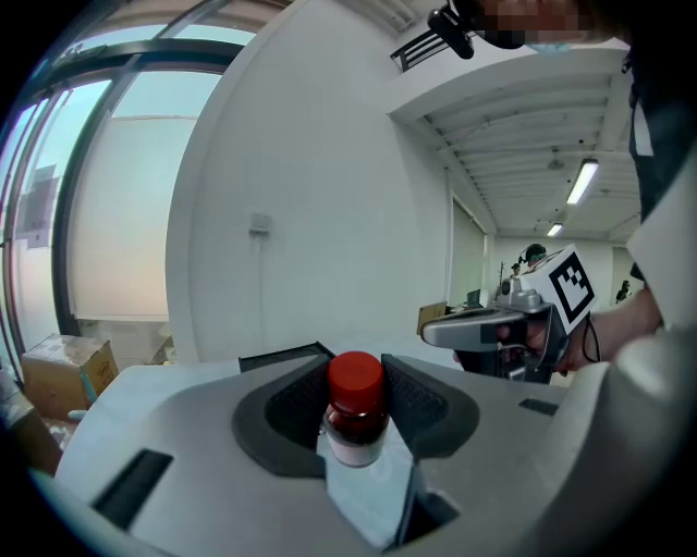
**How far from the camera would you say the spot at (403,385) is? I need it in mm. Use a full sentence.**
The distance between the lens and the spot at (403,385) is 72 millimetres.

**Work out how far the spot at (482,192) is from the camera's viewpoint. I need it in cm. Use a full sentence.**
Relative to the camera, the spot at (482,192) sits at a depth of 249.5 centimetres.

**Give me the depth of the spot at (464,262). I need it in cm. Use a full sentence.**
From the viewpoint of this photo, the spot at (464,262) is 287.2 centimetres away.

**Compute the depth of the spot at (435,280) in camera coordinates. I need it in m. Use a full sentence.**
From the viewpoint of this photo, the spot at (435,280) is 1.668 metres away.

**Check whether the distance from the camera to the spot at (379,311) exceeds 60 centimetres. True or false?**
true

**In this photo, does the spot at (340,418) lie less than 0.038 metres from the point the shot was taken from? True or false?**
false

